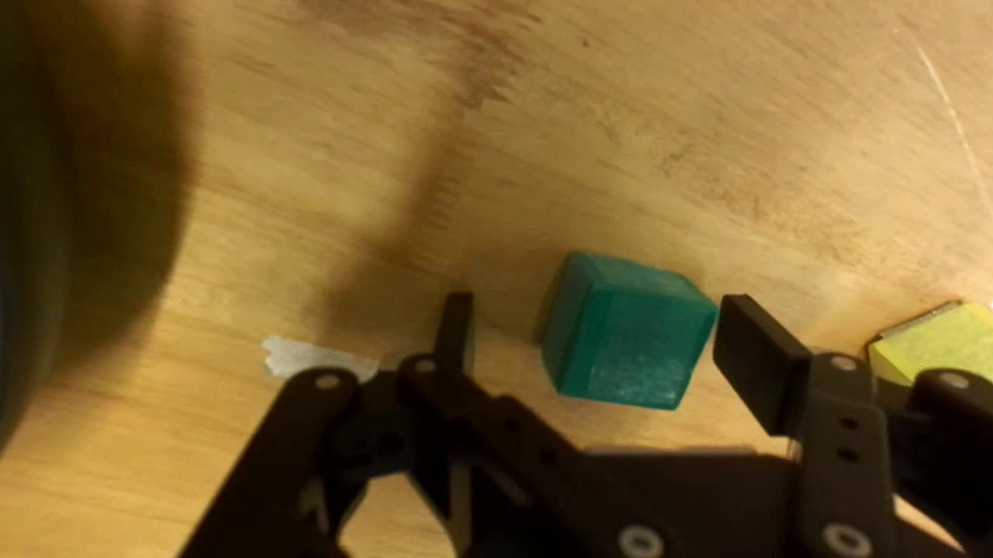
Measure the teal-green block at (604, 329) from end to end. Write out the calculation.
Actual span ≈ 4.1 cm
Endpoints: (550, 316), (700, 353)
Apparent span = √((700 - 550)² + (353 - 316)²) = 154 px
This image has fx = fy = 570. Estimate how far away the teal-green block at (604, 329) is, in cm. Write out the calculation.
Distance = focal length · actual span / apparent span = 570 · 4.1 / 154 = 15.2 cm
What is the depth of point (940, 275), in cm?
17.5
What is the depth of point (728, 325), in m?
0.162
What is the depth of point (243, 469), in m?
0.088
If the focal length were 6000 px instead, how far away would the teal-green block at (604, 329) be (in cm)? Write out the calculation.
Distance = focal length · actual span / apparent span = 6000 · 4.1 / 154 = 159.7 cm
